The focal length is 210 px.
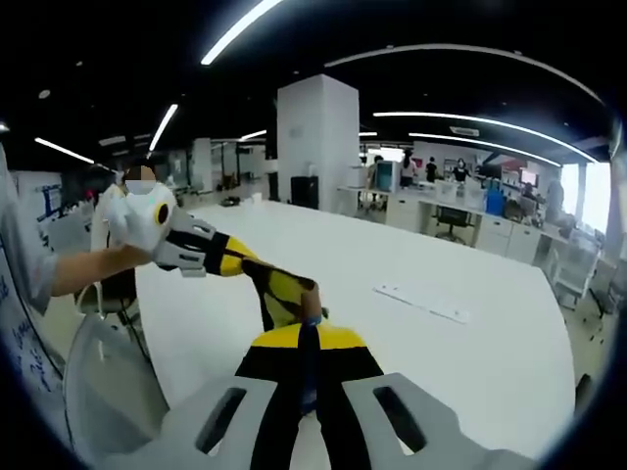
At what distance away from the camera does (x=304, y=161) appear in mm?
3118

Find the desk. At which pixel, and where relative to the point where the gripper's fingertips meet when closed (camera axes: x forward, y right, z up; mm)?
(392, 255), offset (652, 318, -23)

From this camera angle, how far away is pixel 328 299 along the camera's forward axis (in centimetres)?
53.5

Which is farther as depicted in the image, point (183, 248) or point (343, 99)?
point (343, 99)

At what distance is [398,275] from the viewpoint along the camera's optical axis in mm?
632

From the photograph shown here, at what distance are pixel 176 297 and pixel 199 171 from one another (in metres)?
6.98

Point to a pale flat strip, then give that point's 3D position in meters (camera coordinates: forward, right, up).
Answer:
(421,302), at (0.490, 0.308, -0.184)

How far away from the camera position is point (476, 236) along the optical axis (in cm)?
179.5

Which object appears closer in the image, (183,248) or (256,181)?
(183,248)

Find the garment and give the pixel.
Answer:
(284,289)

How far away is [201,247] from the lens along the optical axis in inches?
9.26

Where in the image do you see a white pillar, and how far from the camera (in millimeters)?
(315, 142), 2889 millimeters

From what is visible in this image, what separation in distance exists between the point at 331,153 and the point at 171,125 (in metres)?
4.68

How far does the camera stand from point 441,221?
2.71 m

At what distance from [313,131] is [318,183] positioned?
2.679 ft

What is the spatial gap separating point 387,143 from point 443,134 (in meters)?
2.06

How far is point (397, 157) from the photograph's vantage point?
4.75 m

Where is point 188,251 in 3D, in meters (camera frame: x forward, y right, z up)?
(0.223, -0.148, -0.019)

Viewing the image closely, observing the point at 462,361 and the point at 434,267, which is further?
the point at 434,267

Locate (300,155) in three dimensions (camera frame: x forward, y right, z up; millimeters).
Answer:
(3141, -150, 1282)

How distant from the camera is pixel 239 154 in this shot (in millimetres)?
6316
